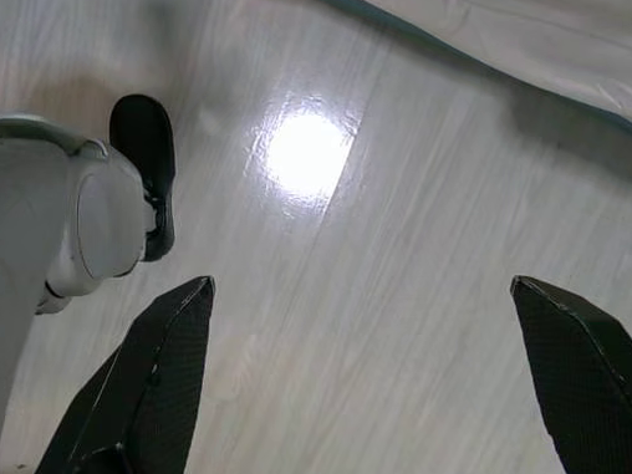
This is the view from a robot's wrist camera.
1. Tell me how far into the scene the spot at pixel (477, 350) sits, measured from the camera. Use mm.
691
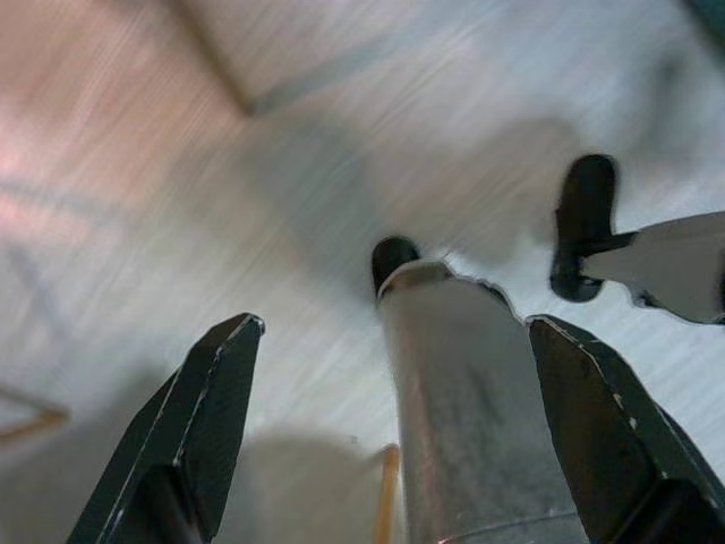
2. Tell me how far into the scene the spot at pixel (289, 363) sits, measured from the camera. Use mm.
634
